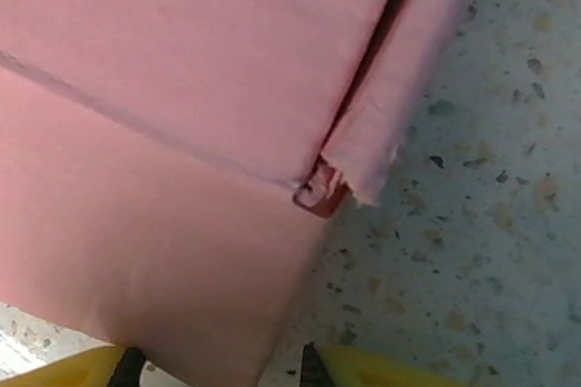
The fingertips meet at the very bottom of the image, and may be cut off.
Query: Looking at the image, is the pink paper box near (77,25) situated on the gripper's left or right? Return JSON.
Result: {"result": "left"}
